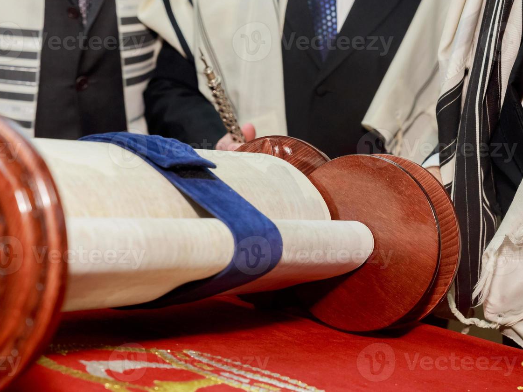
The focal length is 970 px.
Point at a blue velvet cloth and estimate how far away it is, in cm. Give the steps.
Pixel: (215, 202)
Edges: (126, 132), (256, 278)
Apparent span = √((256 − 126)² + (278 − 132)²) = 195 px
True span ≈ 25.6 cm
Depth = focal length × true span ÷ apparent span = 970 × 25.6 ÷ 195 = 127.3 cm
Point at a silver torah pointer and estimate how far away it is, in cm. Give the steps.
Pixel: (222, 102)
Edges: (199, 50), (240, 142)
Apparent span = √((240 − 199)² + (142 − 50)²) = 101 px
True span ≈ 19.4 cm
Depth = focal length × true span ÷ apparent span = 970 × 19.4 ÷ 101 = 186.3 cm
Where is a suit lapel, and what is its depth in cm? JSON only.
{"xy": [300, 16], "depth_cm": 201.3}
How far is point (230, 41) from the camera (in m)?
2.035
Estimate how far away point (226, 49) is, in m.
2.051
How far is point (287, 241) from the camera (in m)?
1.287
